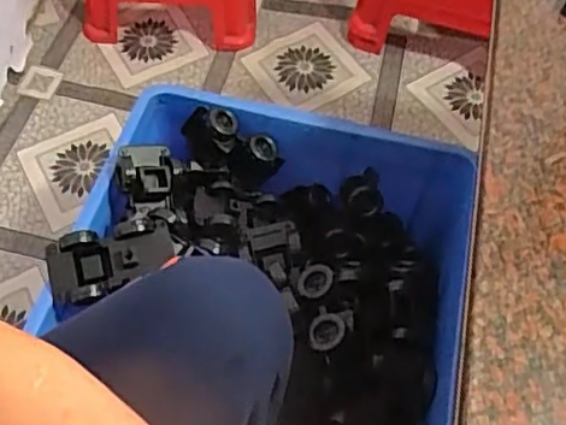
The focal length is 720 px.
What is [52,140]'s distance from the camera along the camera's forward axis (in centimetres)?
141.3

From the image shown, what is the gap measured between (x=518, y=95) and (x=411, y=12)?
108.1 cm

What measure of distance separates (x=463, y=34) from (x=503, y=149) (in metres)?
1.15

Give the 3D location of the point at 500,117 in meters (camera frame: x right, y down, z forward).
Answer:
(0.186, -0.083, 0.656)

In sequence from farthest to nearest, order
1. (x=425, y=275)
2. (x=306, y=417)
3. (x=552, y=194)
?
(x=425, y=275) → (x=306, y=417) → (x=552, y=194)

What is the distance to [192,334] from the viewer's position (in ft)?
1.21

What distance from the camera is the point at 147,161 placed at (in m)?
0.93

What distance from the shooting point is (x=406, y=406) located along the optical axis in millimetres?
863

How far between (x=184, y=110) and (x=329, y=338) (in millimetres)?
445

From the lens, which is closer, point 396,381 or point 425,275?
point 396,381

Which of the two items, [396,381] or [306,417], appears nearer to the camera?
[306,417]

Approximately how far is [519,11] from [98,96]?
3.182 feet

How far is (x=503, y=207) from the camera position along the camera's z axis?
588mm

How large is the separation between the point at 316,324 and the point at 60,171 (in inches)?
31.04

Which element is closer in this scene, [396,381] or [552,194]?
[552,194]

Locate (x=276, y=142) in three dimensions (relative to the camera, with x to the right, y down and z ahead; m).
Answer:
(-0.013, -0.102, 1.057)

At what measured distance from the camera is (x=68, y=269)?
839mm

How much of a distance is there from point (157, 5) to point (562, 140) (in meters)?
1.21

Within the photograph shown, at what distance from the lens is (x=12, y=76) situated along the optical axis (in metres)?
1.50

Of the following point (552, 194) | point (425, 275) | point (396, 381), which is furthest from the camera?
point (425, 275)

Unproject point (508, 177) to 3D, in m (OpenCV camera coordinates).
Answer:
(0.180, -0.028, 0.610)

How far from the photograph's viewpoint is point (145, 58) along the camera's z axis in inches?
62.27

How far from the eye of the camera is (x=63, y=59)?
1595 mm
